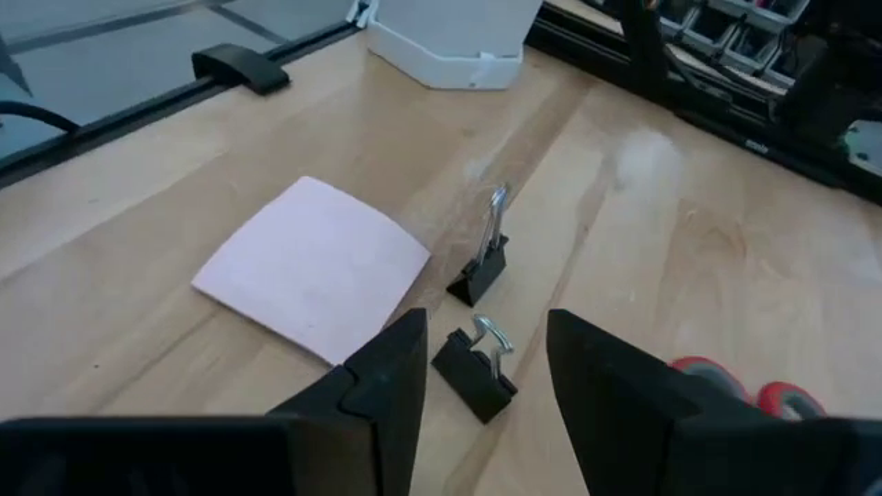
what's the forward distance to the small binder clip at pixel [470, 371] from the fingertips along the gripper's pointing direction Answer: 1.8 in
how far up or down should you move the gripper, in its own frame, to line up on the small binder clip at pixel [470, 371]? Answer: down: 1.8 in
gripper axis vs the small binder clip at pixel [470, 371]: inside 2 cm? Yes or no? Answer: no
